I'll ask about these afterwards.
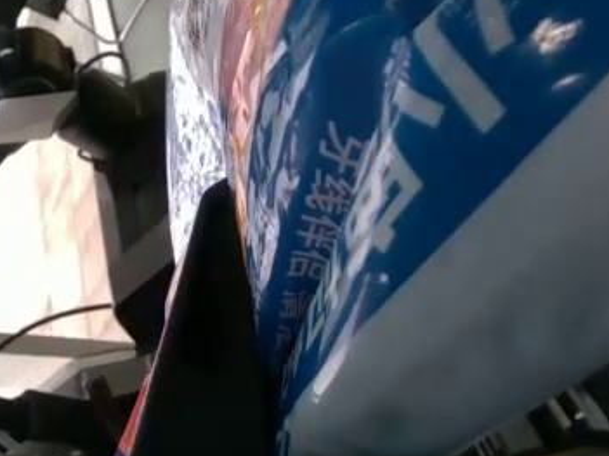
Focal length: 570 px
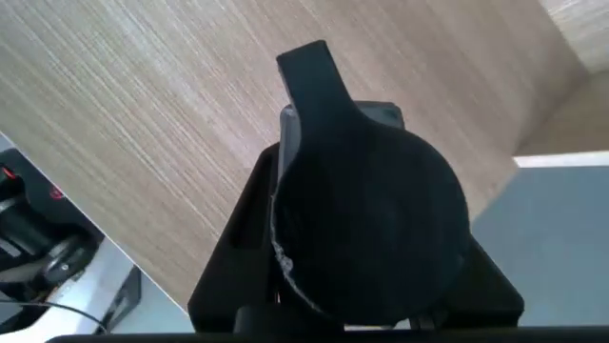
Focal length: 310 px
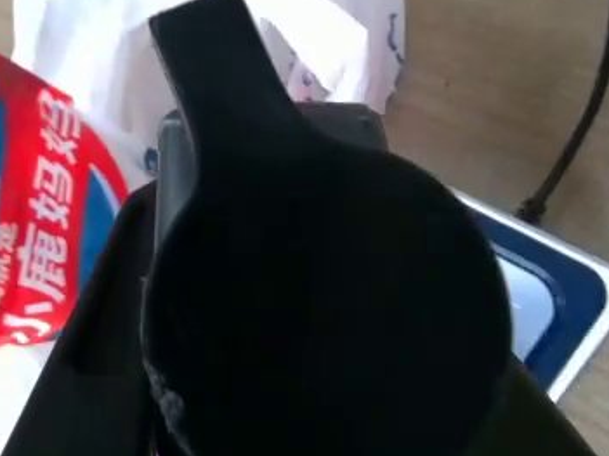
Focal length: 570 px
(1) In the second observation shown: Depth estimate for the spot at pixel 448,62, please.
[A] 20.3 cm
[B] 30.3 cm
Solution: B
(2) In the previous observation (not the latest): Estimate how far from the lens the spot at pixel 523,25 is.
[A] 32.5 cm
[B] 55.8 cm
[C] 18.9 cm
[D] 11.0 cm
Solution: A
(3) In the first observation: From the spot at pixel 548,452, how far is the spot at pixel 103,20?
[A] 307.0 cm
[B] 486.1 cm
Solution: A
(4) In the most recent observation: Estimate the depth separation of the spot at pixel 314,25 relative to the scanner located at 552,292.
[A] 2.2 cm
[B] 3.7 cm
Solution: B
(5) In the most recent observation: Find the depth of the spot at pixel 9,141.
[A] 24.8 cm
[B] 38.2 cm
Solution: A
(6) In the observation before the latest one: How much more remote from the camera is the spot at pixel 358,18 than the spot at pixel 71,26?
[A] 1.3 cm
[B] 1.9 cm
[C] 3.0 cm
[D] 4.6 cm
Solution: D
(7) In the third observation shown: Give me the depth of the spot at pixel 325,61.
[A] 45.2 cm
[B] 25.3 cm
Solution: B
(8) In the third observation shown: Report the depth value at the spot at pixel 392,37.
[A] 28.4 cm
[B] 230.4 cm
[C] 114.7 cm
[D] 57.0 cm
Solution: A
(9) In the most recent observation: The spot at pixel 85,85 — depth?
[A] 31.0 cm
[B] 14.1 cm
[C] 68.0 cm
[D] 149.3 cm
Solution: A
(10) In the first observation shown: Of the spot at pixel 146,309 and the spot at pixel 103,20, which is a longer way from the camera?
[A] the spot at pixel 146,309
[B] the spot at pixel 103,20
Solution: B
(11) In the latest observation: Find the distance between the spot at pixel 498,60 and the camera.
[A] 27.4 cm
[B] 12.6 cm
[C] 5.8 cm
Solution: A
